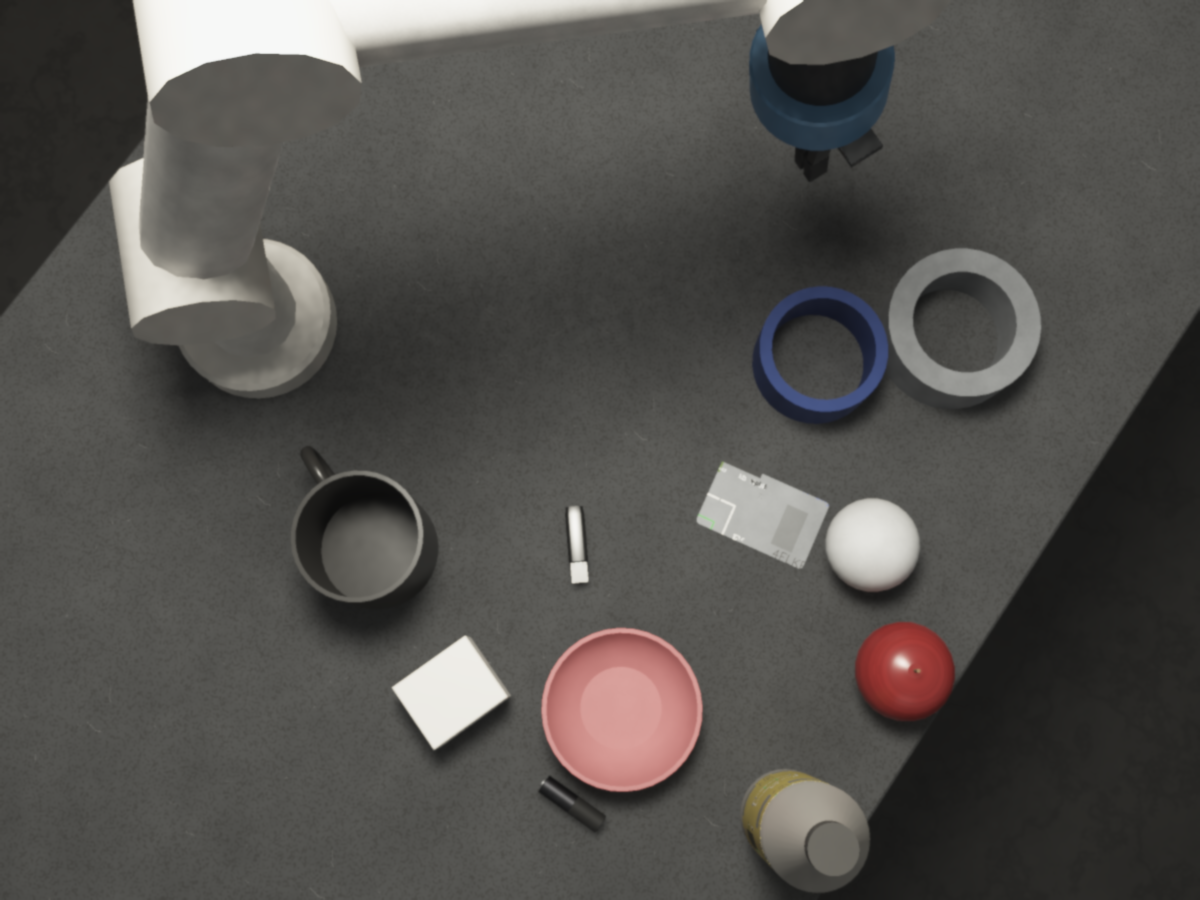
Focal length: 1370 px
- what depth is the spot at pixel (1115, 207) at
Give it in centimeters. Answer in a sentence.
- I'd say 106.5 cm.
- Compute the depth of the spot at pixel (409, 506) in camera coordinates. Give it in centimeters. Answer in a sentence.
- I'd say 101.9 cm.
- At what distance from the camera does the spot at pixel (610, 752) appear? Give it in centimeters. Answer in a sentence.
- The depth is 98.8 cm.
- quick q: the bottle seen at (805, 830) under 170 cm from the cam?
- Yes
